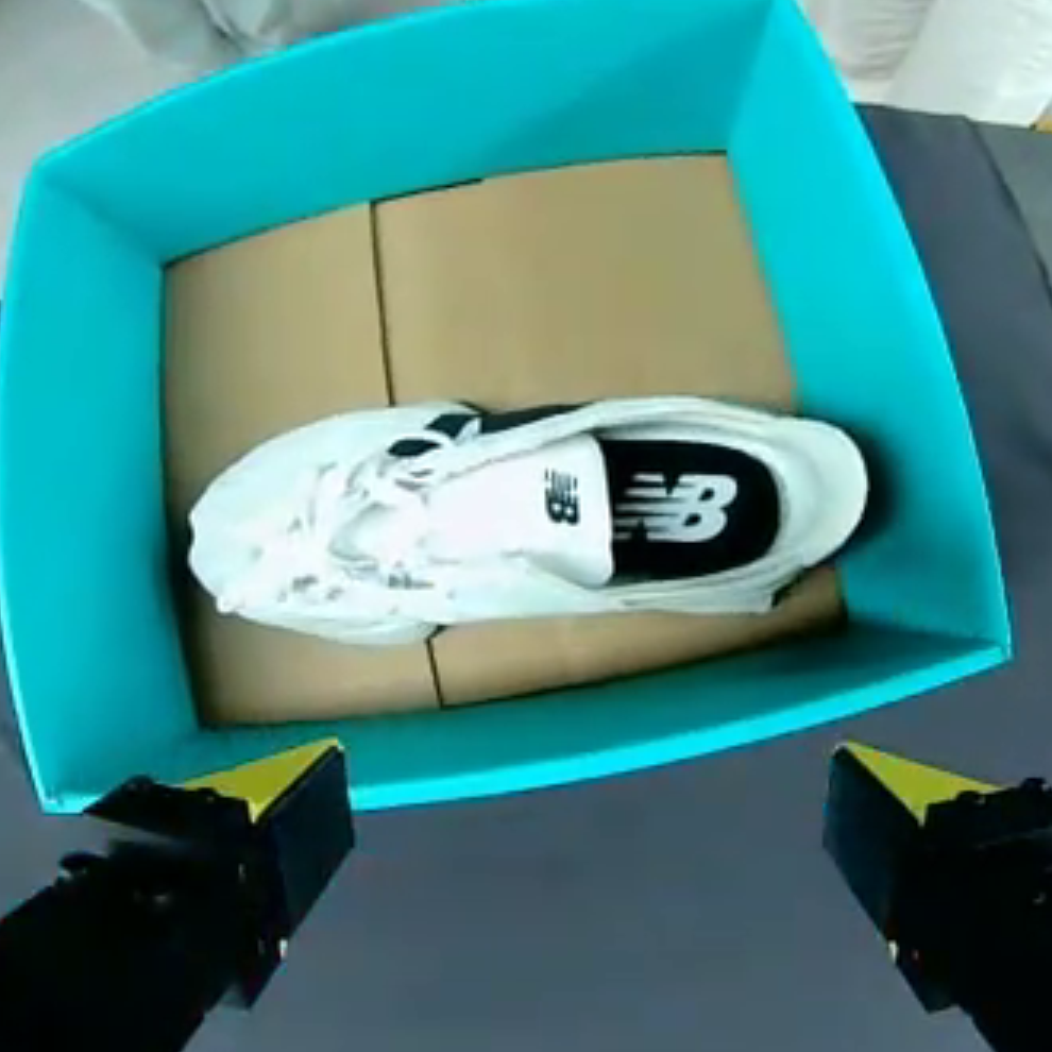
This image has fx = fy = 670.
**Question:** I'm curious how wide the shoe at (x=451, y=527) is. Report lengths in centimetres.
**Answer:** 7.0cm

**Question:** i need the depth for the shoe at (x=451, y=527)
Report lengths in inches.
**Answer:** 9.3in

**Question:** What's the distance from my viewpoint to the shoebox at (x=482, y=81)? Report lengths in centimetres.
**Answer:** 26.4cm

